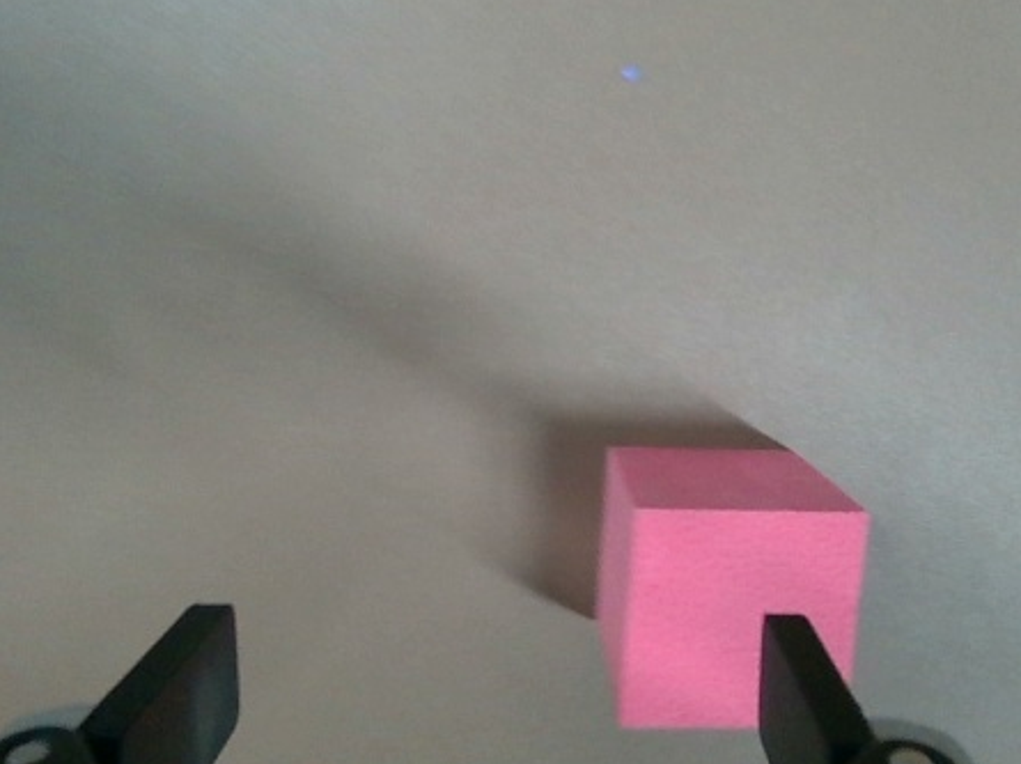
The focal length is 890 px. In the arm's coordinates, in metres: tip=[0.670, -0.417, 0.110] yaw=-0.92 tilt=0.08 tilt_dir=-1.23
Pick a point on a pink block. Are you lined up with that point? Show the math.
Pink block: at (723, 540)
Where the gripper would land: (495, 483)
Gap right in the image ≈ 0.055 m
Gap up in the image ≈ 0.002 m
Image right, in the arm's axes = (cos(yaw), sin(yaw)) = (cos(-0.92), sin(-0.92)) = (0.606, -0.796)
Image up, in the arm's axes = (-sin(yaw), cos(yaw)) = (0.796, 0.606)
Move = gap right · image right + gap up · image up = 0.055 · (0.606, -0.796) + 0.002 · (0.796, 0.606) = (0.035, -0.043) m
Goal = tip + move = (0.670, -0.417) + (0.035, -0.043) = (0.705, -0.460) m
Distance to move = √(0.035² + (-0.043)²) = 0.055 m
Lined up (within 0.02 m)? 0.055 ≥ 0.02, so no
